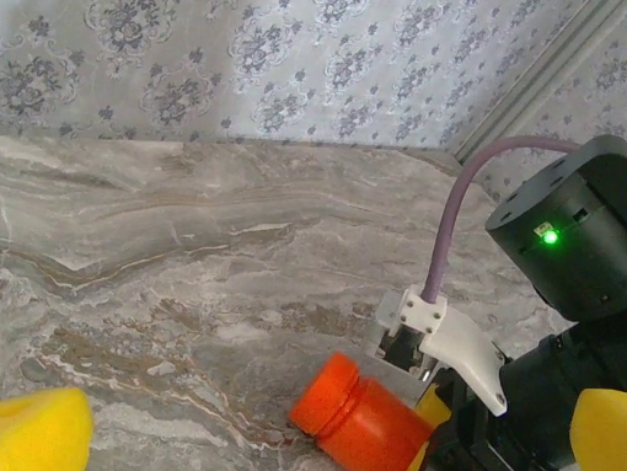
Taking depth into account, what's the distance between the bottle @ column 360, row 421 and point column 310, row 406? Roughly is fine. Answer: 3cm
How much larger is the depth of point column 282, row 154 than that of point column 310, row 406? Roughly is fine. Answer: 24cm
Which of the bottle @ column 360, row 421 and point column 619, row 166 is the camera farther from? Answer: The bottle @ column 360, row 421
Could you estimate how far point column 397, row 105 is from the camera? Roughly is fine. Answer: 61cm
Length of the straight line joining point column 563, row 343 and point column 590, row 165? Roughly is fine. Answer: 9cm
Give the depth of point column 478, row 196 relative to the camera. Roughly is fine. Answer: 72cm
